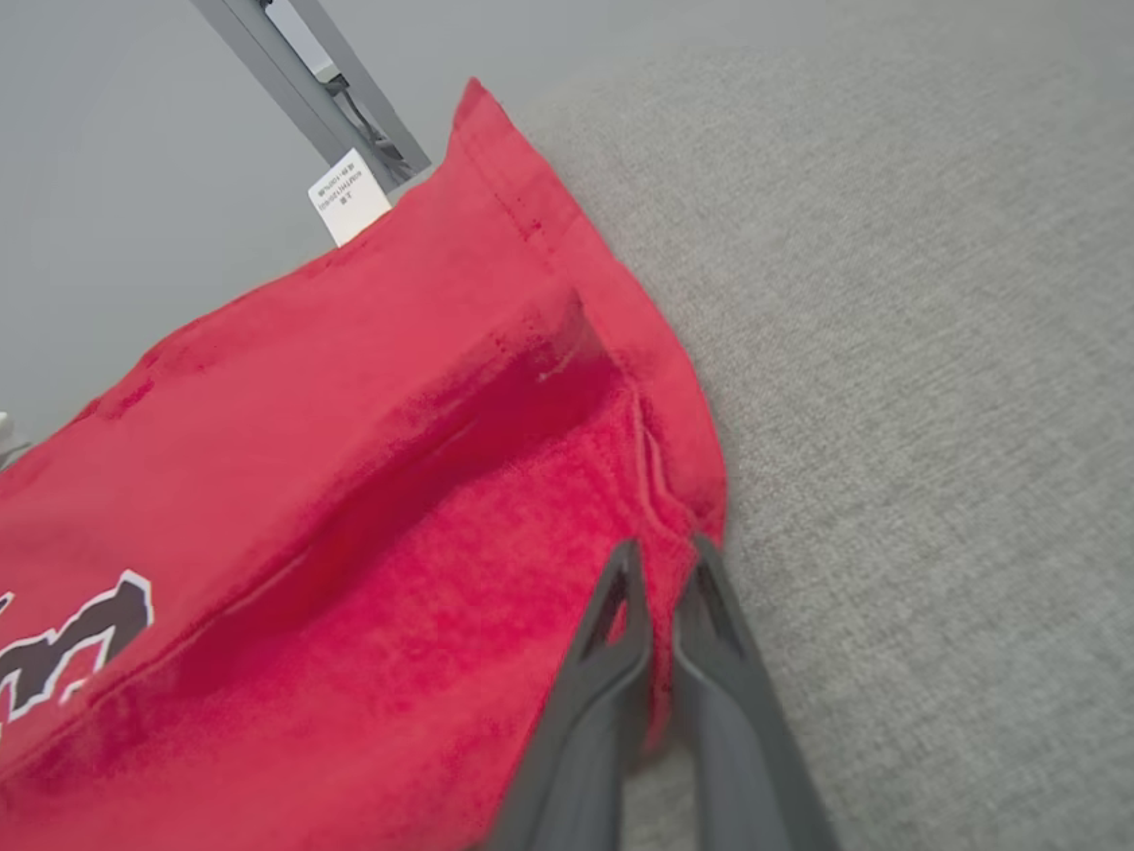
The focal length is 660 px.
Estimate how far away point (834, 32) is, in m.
0.20
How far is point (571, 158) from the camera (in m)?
0.22
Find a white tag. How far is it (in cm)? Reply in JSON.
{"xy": [350, 203], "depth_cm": 24.3}
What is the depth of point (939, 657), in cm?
8.9
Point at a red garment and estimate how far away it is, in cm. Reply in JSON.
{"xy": [309, 529], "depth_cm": 11.9}
